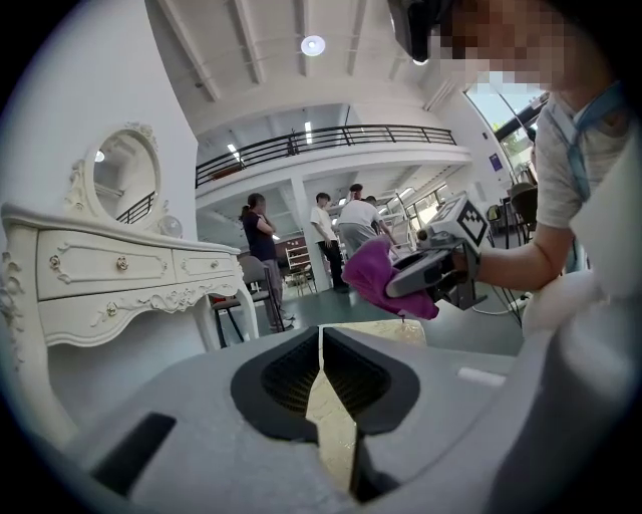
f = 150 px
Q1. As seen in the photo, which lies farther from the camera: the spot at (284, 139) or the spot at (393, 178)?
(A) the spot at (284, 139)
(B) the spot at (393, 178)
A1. (B)

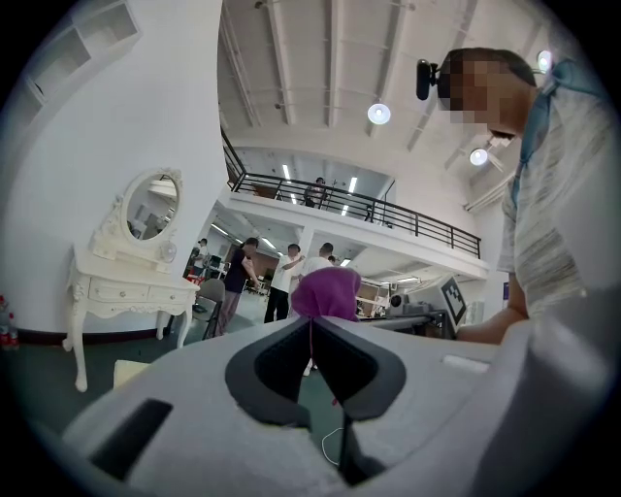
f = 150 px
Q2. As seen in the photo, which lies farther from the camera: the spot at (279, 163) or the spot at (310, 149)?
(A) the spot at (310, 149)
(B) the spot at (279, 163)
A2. (B)

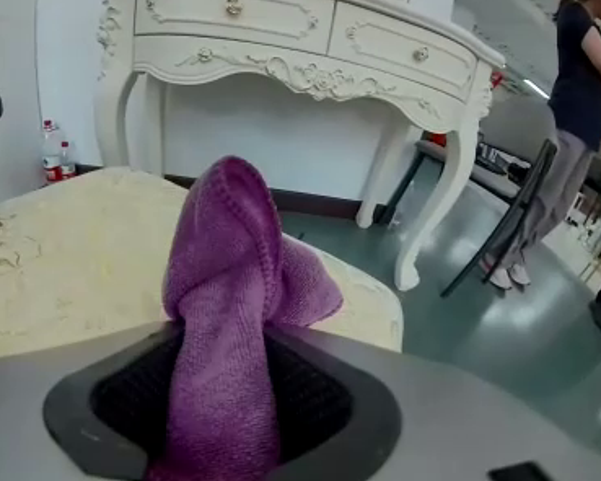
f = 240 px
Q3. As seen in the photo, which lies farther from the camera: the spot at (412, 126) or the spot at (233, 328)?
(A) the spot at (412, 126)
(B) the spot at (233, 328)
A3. (A)

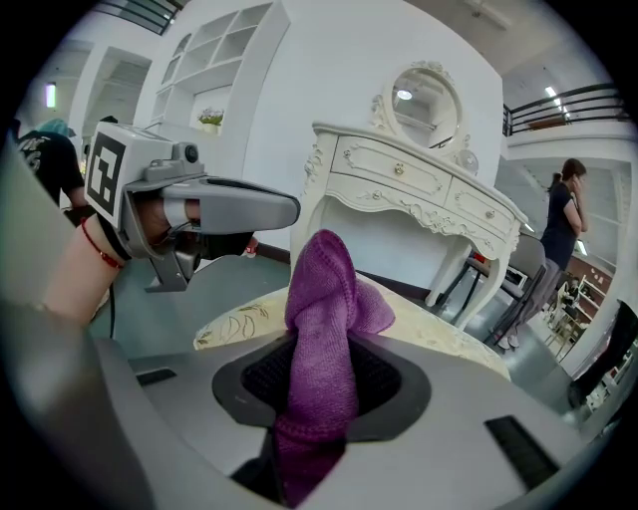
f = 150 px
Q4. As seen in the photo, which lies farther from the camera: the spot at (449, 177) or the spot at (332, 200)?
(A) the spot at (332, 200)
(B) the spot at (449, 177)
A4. (A)

